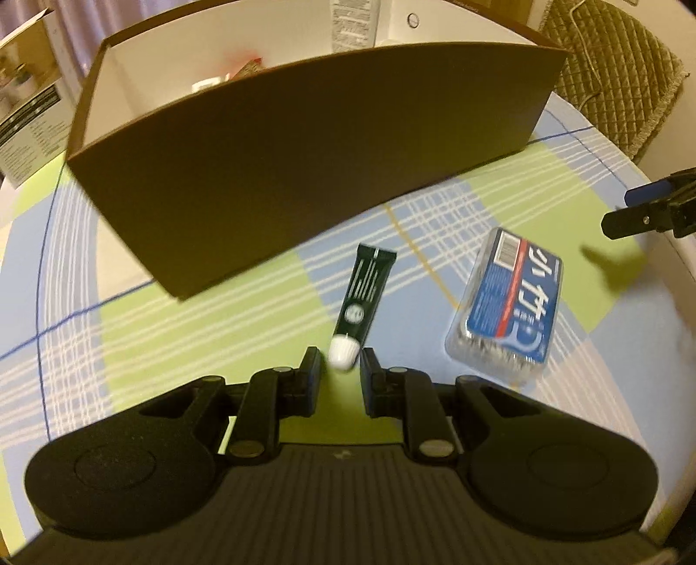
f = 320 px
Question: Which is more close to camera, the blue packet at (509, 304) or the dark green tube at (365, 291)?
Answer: blue packet

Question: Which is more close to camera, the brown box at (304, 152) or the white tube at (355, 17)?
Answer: brown box

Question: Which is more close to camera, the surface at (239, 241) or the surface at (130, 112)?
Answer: surface at (239, 241)

